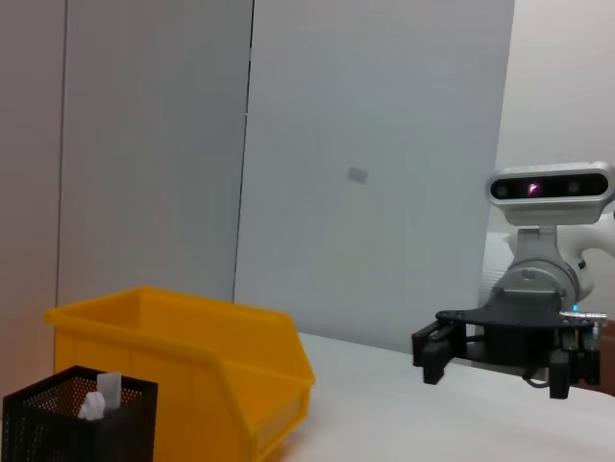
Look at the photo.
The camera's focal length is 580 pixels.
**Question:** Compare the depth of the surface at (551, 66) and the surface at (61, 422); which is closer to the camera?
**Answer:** The surface at (61, 422).

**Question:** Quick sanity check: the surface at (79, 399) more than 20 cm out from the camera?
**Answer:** Yes.

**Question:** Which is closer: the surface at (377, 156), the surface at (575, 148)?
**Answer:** The surface at (377, 156).

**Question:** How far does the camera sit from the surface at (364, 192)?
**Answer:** 93.7 cm.

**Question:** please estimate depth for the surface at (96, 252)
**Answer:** 68.2 cm.

